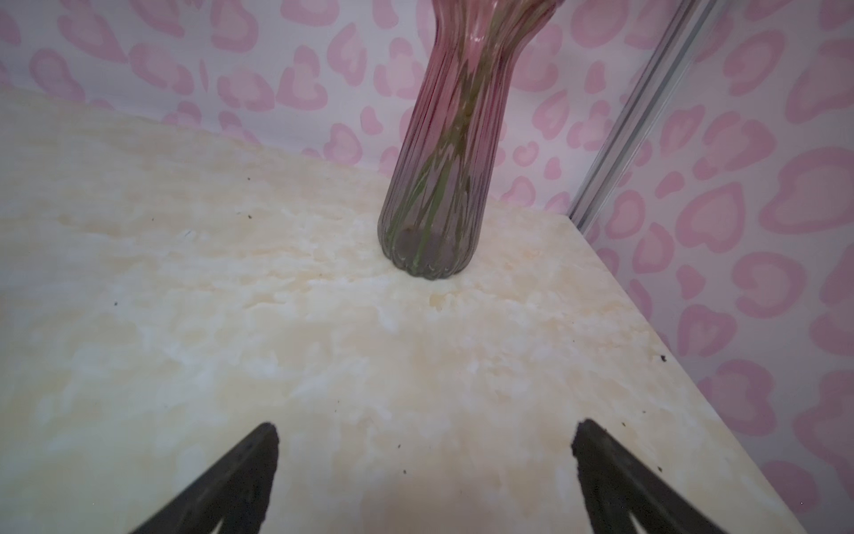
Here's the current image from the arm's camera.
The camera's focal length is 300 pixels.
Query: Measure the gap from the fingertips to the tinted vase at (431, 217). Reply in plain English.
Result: The gap from the gripper tips to the tinted vase at (431, 217) is around 185 millimeters.
